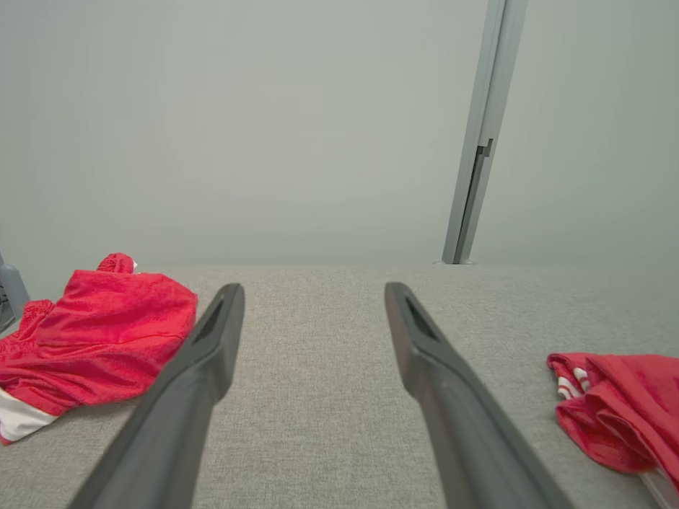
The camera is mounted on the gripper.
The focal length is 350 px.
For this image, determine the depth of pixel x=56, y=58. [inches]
22.4 inches.

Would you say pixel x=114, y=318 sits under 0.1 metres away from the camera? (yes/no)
No.

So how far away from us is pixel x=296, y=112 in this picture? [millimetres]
648 millimetres.

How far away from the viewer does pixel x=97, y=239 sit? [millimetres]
704 millimetres.

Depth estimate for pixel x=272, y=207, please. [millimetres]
714 millimetres.

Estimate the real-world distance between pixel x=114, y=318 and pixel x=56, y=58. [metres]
0.587 metres.

